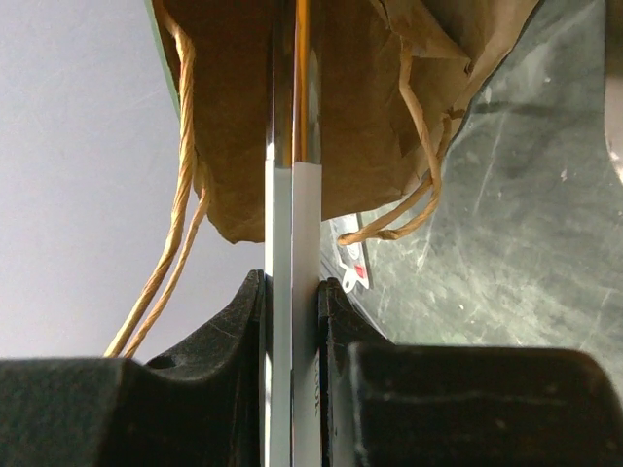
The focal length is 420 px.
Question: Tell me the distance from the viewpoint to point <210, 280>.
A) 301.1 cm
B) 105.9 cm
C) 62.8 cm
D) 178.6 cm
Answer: C

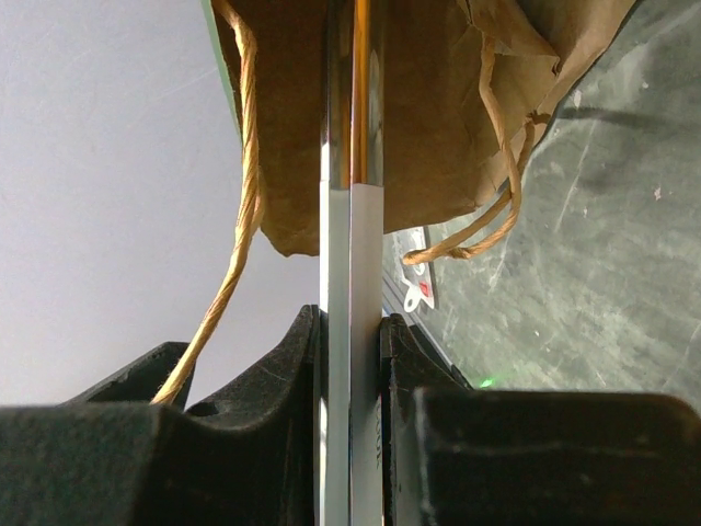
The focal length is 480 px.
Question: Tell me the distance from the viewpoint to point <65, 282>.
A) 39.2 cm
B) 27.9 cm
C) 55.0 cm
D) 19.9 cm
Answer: C

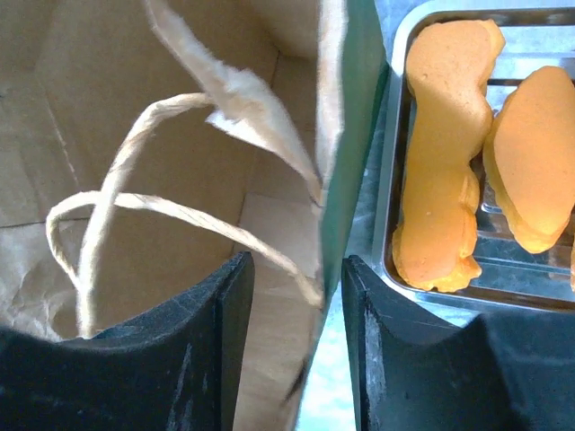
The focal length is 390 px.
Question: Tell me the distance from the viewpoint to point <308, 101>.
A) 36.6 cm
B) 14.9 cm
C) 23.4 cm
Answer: A

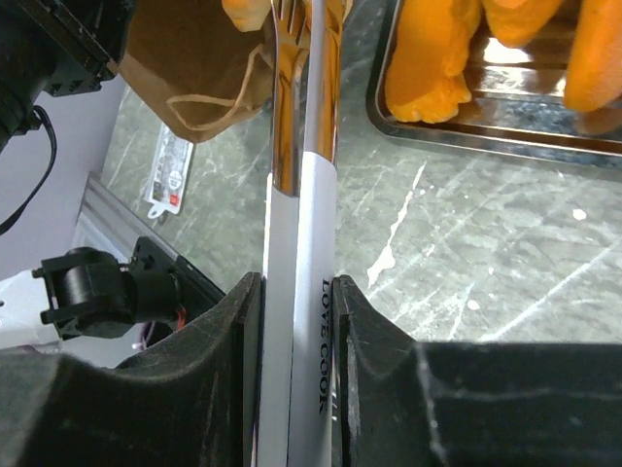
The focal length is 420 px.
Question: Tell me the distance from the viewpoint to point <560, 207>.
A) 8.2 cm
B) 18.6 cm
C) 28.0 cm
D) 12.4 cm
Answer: C

